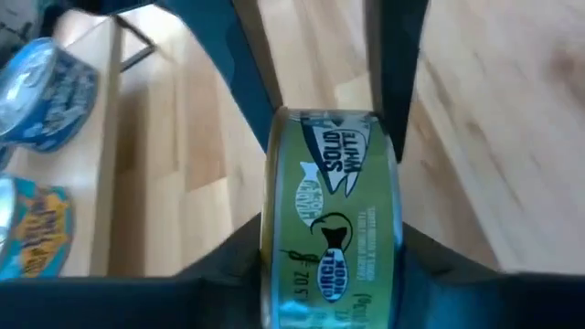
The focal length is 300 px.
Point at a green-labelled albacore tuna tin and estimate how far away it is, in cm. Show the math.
Location: (332, 220)
Opposite edges: (262, 218), (400, 218)
Apparent span = 400 - 262 = 138 px
Physical span: about 3.4 cm
Depth = focal length * physical span / apparent span = 300 * 3.4 / 138 = 7.4 cm
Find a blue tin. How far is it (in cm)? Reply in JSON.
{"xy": [47, 80], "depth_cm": 20.4}
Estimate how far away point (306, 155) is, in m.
0.076
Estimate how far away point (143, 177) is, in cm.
24.4
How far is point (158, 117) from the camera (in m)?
0.261
